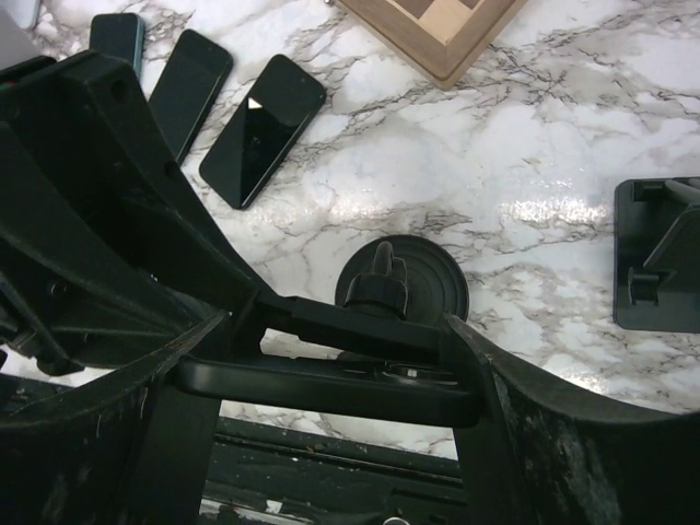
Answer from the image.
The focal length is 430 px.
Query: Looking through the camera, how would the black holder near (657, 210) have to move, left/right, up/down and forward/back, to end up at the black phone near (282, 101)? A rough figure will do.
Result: left by 12in, up by 5in and forward by 4in
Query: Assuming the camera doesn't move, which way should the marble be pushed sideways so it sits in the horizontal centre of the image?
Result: left
